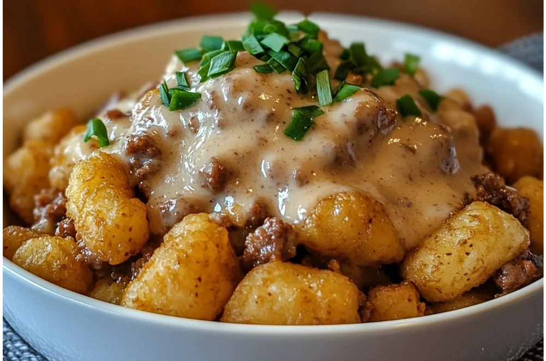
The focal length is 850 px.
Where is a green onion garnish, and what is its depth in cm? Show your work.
Position in the image: (302, 121)
Endpoints: (288, 137), (315, 105)
Size in pixels = √((315 - 288)² + (137 - 105)²) = 42 px
Physical size ≈ 1.2 cm
Distance from the camera = focal length · physical size / size in pixels = 850 · 1.2 / 42 = 24.3 cm
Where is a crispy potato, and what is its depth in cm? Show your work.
Position in the image: (293, 297)
Endpoints: (230, 299), (358, 297)
Size in pixels = √((358 - 230)² + (299 - 297)²) = 128 px
Physical size ≈ 3.3 cm
Distance from the camera = focal length · physical size / size in pixels = 850 · 3.3 / 128 = 21.9 cm
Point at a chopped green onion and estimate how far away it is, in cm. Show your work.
Position in the image: (324, 88)
Endpoints: (323, 70), (325, 105)
Size in pixels = √((325 - 323)² + (105 - 70)²) = 35 px
Physical size ≈ 1.1 cm
Distance from the camera = focal length · physical size / size in pixels = 850 · 1.1 / 35 = 26.7 cm
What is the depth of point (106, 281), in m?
0.243
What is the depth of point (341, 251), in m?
0.235
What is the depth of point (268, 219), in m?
0.233
